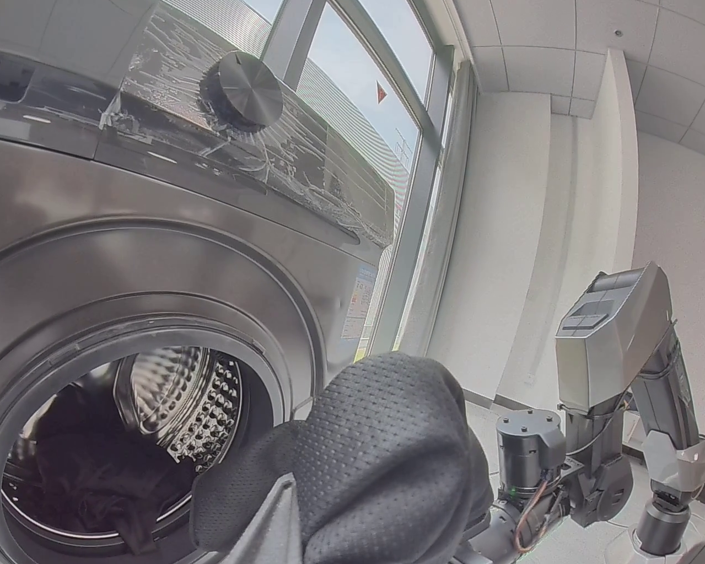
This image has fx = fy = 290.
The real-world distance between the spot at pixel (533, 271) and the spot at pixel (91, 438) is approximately 274.7 cm.
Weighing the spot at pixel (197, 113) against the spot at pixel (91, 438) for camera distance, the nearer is the spot at pixel (197, 113).
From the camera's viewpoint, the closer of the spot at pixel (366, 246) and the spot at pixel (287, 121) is the spot at pixel (287, 121).
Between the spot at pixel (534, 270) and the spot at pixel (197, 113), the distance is 262.1 cm.
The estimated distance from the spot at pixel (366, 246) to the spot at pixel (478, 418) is 216.5 cm.
